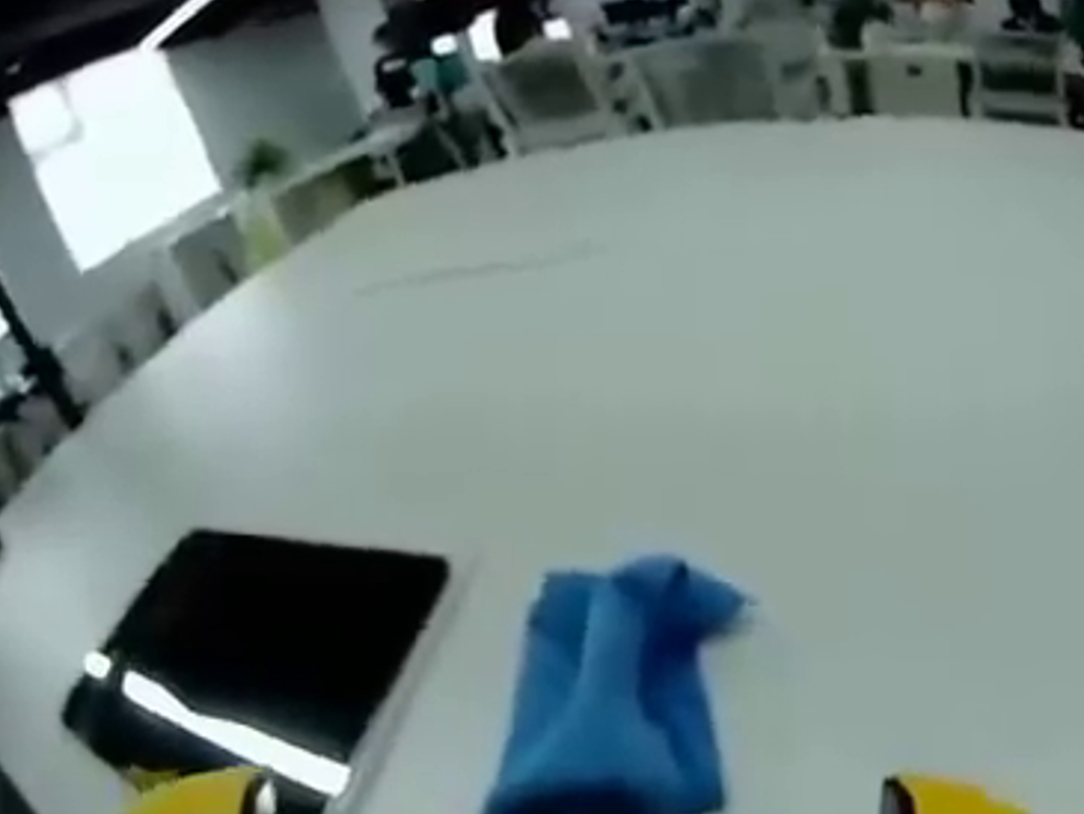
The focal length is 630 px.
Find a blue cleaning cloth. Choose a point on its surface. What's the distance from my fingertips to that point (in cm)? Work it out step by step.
Where the fingertips would meet: pixel (597, 755), depth ≈ 12.8 cm
Blue cleaning cloth: pixel (613, 756), depth ≈ 15.4 cm
Ahead = object depth - fingertip depth = 15.4 - 12.8 = 2.6 cm
Right of the fingertips ≈ 0.6 cm
Down from the fingertips ≈ 1.1 cm
Straight-line distance = √(ahead² + right² + down²) = √(2.6² + 0.6² + 1.1²) = 2.9 cm
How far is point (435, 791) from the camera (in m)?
0.200
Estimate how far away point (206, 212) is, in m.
4.379
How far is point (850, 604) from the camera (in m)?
0.207
